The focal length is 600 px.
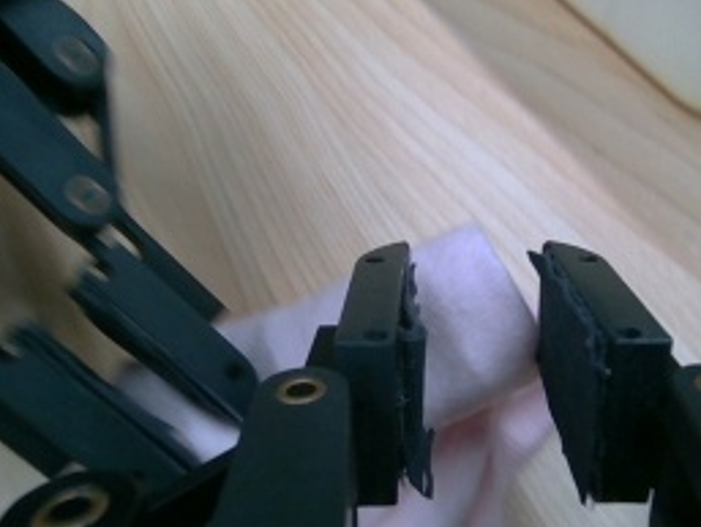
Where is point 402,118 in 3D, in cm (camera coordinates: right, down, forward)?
(1.6, -4.4, 17.8)

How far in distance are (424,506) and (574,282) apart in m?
0.057

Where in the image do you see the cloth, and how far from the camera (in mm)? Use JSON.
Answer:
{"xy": [470, 334], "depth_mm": 96}

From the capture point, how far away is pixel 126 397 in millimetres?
104

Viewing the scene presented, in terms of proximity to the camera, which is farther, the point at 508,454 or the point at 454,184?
the point at 454,184

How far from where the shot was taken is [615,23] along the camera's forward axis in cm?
17.7

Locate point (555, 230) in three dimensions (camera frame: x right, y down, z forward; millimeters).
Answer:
(55, -9, 153)

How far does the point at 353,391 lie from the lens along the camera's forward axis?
7.1 centimetres

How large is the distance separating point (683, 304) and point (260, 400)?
118 mm

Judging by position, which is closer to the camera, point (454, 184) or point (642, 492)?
point (642, 492)

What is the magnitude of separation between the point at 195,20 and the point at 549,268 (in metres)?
0.168

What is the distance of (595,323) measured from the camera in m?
0.072

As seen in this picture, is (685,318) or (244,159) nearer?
(685,318)

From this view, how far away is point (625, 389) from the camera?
0.067 metres

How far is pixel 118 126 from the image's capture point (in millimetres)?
186

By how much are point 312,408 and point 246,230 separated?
0.104m

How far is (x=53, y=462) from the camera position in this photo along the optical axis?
0.322 ft

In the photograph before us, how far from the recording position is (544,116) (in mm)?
173
